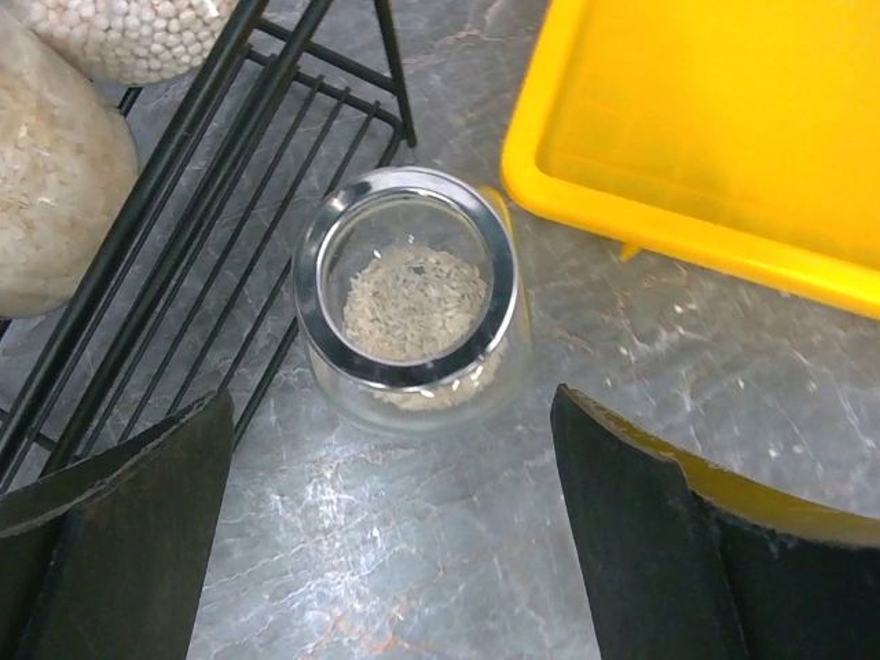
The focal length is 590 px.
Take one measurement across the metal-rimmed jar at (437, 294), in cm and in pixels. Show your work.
Actual span ≈ 6.7 cm
Opposite edges: (300, 322), (520, 278)
Span in the image = sqrt((520 - 300)^2 + (322 - 278)^2) = 224 px
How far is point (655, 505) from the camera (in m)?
0.091
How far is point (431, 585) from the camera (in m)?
0.270
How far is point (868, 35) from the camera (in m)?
0.268
